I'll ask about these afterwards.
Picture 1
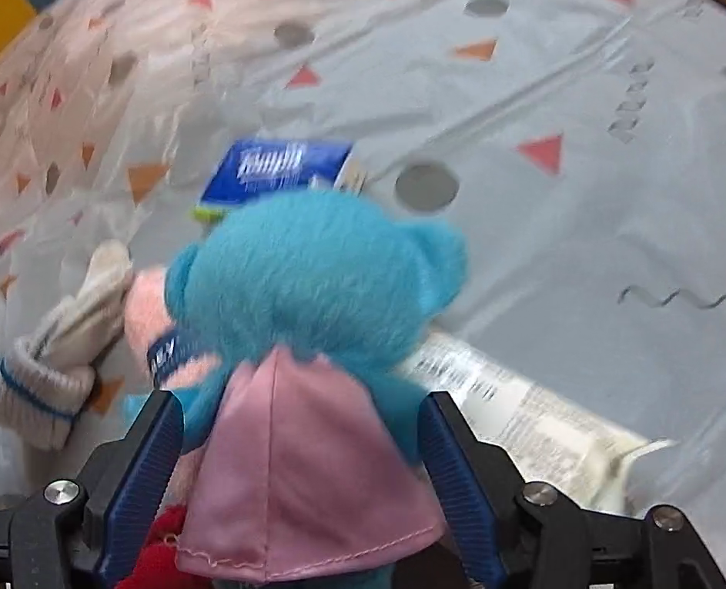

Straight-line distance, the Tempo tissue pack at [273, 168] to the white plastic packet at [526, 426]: 6.4 inches.
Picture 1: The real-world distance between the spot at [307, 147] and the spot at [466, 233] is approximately 3.4 inches.
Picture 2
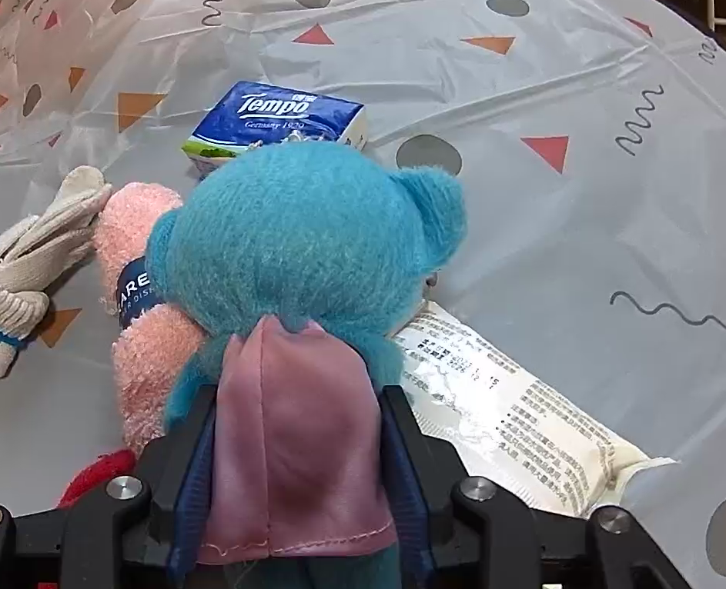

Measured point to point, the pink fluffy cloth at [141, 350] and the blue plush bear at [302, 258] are 2.4 inches apart.
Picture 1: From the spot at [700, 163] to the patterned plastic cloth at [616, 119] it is 2.0 inches.
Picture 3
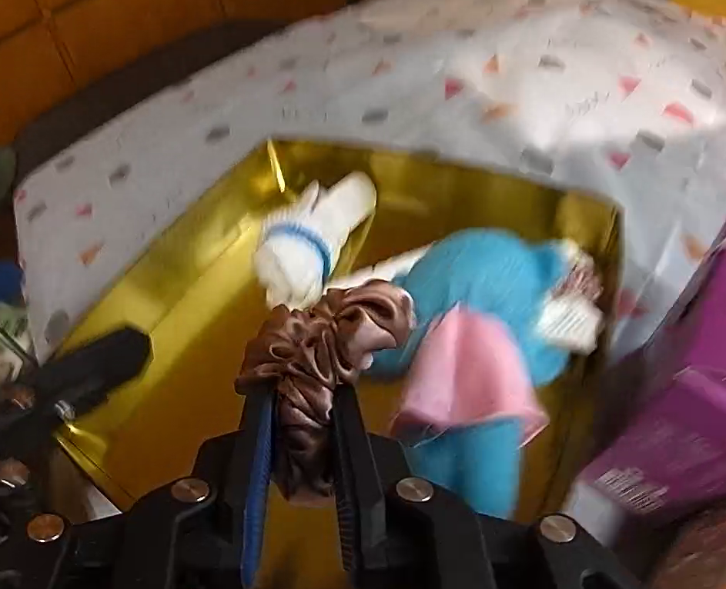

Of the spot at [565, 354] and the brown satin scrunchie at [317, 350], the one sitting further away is the spot at [565, 354].
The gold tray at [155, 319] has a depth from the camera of 12.3 inches.
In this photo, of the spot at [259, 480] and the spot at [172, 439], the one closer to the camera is the spot at [259, 480].
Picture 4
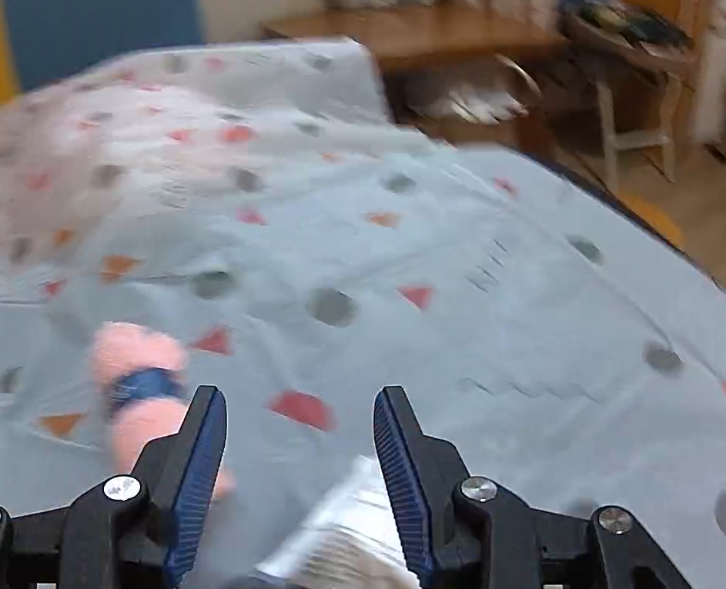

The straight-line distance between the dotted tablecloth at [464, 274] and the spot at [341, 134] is 10.7 inches.
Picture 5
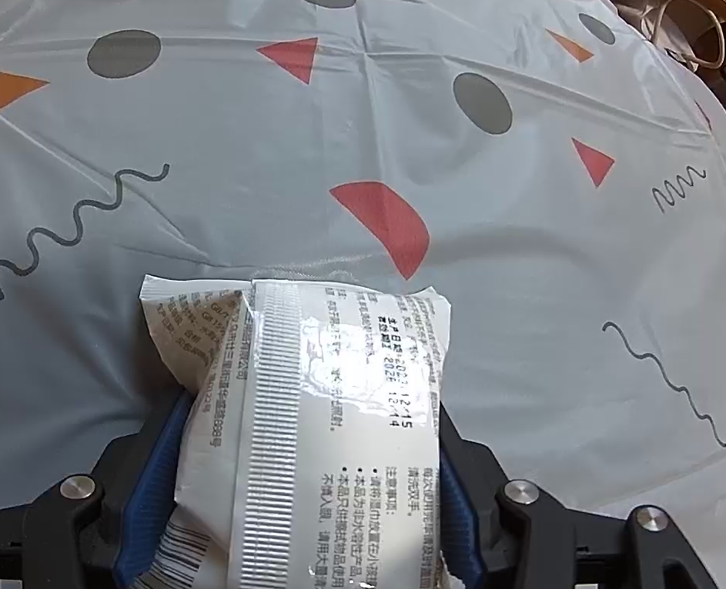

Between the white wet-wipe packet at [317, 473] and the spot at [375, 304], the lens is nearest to the white wet-wipe packet at [317, 473].
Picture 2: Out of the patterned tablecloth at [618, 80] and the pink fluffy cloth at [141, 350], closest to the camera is the pink fluffy cloth.
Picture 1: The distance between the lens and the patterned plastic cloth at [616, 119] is 8.3 inches.
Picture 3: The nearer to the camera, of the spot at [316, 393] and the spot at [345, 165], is the spot at [316, 393].
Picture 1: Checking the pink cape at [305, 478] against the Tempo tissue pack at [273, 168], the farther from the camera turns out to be the Tempo tissue pack.
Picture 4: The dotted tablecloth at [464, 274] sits 13.6 inches from the camera.
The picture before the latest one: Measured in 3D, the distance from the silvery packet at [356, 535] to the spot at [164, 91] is 23.7 inches.
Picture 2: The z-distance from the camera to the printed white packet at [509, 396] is 5.2 inches.
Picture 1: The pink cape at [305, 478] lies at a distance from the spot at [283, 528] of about 0.5 inches.
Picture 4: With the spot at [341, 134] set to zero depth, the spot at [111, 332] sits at -10.6 inches.
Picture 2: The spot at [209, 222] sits 4.5 inches from the camera.
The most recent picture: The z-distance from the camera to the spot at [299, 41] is 7.0 inches.
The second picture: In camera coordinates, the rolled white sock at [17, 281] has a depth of 6.9 inches.
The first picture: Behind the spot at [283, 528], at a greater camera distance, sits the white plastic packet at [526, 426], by 1.5 inches.
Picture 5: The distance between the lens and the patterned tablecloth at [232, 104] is 6.2 inches.
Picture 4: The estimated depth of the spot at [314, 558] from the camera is 7.0 inches.
